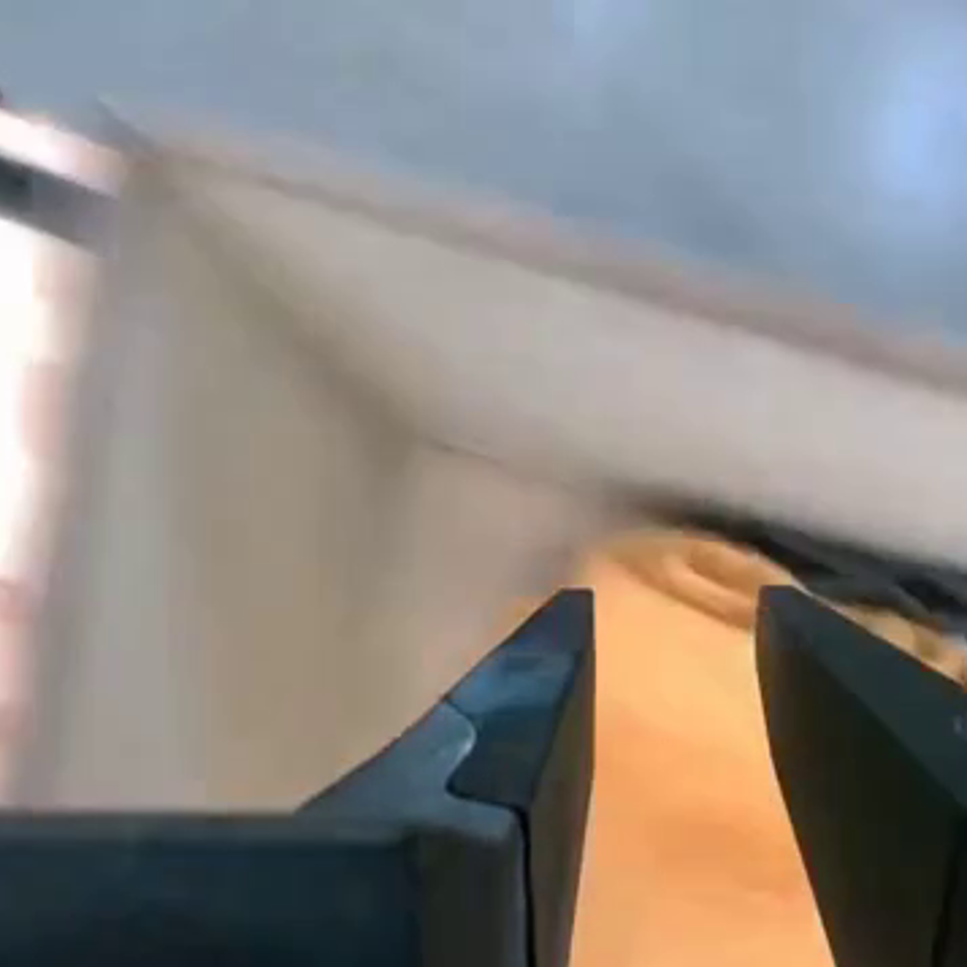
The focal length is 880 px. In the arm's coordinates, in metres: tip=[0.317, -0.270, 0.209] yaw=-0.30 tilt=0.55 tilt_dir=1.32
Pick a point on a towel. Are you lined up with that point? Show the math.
Towel: pixel (681, 759)
Going straight down, the gripper lands at: (650, 652)
Gap right in the image ≈ 0.009 m
Gap up in the image ≈ -0.031 m
Image right, in the arm's axes = (cos(yaw), sin(yaw)) = (cos(-0.30), sin(-0.30)) = (0.955, -0.296)
Image up, in the arm's axes = (-sin(yaw), cos(yaw)) = (0.296, 0.955)
Move = gap right * image right + gap up * image up = 0.009 * (0.955, -0.296) + (-0.031) * (0.296, 0.955) = (-0.001, -0.032) m
New position = tip + move = (0.317, -0.270) + (-0.001, -0.032) = (0.316, -0.302) m
Distance to move = sqrt((-0.001)^2 + (-0.032)^2) = 0.032 m
Lined up (within 0.02 m)? 0.032 >= 0.02, so no
